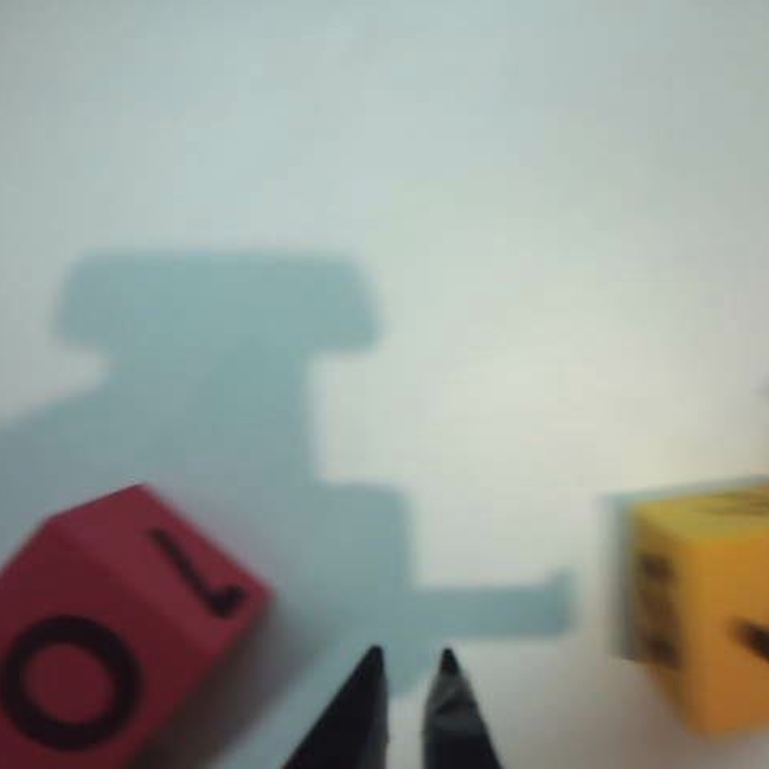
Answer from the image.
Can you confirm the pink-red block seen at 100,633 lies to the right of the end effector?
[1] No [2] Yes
1
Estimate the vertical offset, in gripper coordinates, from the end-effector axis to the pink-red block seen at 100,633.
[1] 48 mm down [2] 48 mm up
1
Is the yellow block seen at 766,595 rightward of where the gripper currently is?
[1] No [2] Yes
2
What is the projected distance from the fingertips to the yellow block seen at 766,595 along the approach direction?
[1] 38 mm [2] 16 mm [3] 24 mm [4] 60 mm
4
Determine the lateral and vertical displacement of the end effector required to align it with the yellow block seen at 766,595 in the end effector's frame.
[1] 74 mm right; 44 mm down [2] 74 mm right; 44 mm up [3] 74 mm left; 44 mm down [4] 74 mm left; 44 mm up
1
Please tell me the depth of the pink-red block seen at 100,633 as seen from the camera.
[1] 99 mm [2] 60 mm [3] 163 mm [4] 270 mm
3
